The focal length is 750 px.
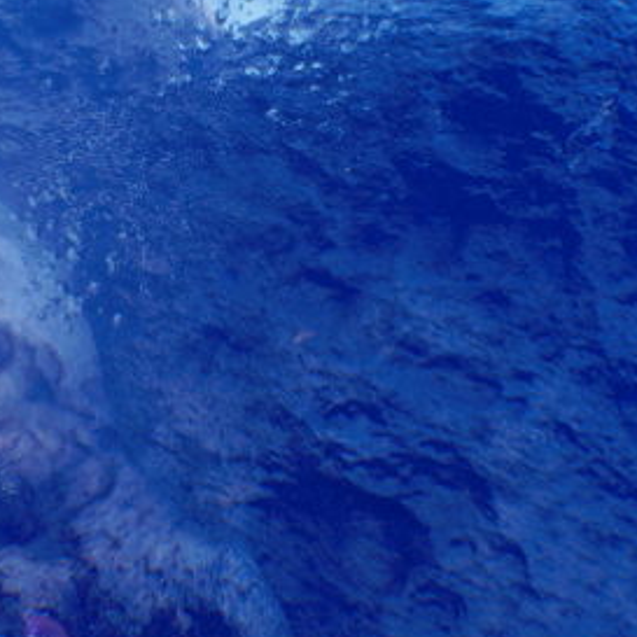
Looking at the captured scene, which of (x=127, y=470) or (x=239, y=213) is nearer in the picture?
(x=127, y=470)

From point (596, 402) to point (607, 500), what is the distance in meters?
0.73

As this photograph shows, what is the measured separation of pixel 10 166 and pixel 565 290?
555cm

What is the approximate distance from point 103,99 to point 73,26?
1037mm

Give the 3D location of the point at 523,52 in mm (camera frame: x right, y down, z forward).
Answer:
(1775, -2348, 6485)

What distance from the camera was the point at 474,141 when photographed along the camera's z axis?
22.4 feet

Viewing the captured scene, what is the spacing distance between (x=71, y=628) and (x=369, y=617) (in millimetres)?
2276

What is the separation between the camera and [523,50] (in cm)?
648

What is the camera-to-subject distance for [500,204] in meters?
6.87

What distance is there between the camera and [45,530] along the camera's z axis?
245 inches

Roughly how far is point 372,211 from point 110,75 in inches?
124

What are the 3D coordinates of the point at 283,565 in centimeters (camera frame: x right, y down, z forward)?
(-34, 187, 655)

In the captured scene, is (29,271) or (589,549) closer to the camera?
(589,549)

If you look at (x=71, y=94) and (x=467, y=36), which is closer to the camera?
(x=467, y=36)

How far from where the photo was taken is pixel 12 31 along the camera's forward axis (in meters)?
7.59

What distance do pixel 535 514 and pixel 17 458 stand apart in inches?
165

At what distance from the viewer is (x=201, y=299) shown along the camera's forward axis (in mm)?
7314

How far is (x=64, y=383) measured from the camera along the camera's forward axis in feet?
23.5

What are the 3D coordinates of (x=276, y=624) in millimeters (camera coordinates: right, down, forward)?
(-390, 2238, 6421)

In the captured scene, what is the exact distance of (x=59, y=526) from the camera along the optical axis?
6.23 m

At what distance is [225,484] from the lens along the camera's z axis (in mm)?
6611
